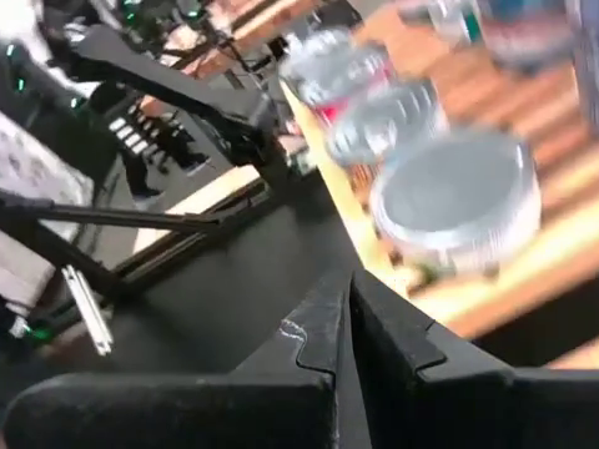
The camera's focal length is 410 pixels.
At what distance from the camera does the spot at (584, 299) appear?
Its depth is about 32.3 cm.
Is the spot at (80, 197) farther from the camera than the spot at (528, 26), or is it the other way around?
the spot at (80, 197)
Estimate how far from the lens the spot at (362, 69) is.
I'd say 34.3 cm.
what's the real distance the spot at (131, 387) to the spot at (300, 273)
That's roughly 49.7 cm.
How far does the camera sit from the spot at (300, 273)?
It's roughly 53.0 cm from the lens.
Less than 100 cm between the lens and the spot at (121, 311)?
Yes
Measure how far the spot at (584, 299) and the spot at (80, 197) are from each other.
Best guess: 388.6 cm.
